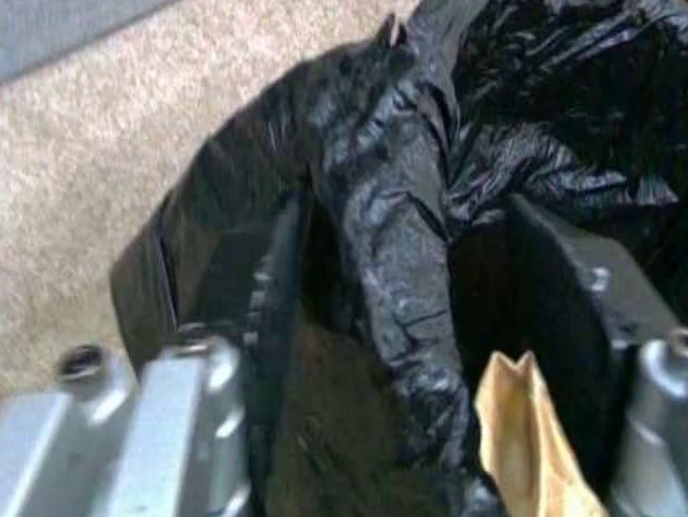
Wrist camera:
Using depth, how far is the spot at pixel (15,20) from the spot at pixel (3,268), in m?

Estimated: 0.118 m.

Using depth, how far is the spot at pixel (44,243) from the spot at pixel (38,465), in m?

Estimated: 0.312 m.

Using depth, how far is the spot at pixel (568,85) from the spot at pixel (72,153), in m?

Estimated: 0.321 m.

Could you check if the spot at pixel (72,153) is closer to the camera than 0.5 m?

Yes.

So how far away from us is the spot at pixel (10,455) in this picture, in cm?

Approximately 6.5 cm.

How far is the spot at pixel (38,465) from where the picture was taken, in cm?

The camera is 6.5 cm from the spot at pixel (38,465).

